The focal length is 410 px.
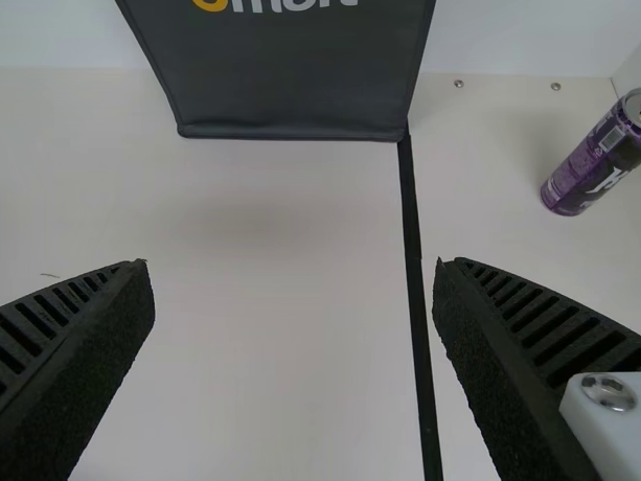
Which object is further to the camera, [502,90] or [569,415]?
[502,90]

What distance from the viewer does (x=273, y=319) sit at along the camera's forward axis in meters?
0.437

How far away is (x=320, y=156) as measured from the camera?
52.9 cm

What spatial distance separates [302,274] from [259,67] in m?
0.228

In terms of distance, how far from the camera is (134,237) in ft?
1.565

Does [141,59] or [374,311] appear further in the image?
[141,59]

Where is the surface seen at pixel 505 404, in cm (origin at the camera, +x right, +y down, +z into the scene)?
(3.3, 2.9, 7.2)

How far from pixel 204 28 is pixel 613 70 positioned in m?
0.567

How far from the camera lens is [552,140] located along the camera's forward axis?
0.545 meters

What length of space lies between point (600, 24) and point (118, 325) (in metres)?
0.664

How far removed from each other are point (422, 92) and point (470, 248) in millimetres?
243

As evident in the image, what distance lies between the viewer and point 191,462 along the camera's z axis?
378 millimetres

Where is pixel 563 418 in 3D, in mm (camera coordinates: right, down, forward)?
(38, 28, 62)

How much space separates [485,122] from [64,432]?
58.8cm

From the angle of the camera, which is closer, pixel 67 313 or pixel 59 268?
pixel 67 313

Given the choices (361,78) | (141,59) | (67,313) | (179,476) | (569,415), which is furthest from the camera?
(141,59)

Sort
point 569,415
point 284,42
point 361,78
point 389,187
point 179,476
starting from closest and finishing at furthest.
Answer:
point 569,415, point 179,476, point 284,42, point 361,78, point 389,187

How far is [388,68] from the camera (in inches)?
17.32

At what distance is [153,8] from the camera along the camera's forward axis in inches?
14.93

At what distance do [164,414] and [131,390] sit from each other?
1.69 inches

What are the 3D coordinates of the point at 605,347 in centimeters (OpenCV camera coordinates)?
(5.3, 2.0, 7.5)

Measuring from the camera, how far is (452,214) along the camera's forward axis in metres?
0.494

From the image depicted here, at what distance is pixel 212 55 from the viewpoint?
426 millimetres
